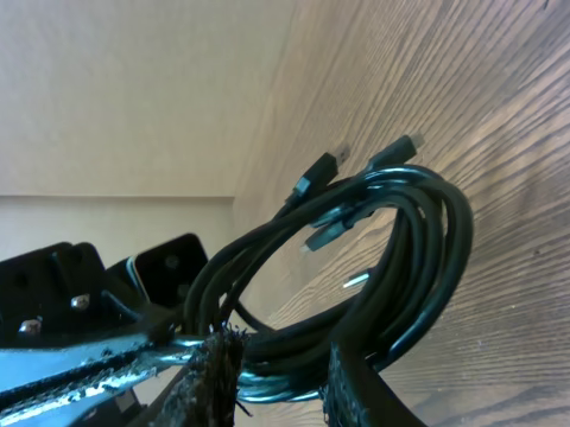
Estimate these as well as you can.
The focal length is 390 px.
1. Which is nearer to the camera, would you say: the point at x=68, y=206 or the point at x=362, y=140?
the point at x=362, y=140
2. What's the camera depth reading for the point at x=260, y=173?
810 mm
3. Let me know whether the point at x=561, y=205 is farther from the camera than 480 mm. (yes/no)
no
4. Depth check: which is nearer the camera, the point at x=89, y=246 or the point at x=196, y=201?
the point at x=89, y=246
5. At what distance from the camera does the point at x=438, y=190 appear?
129 mm
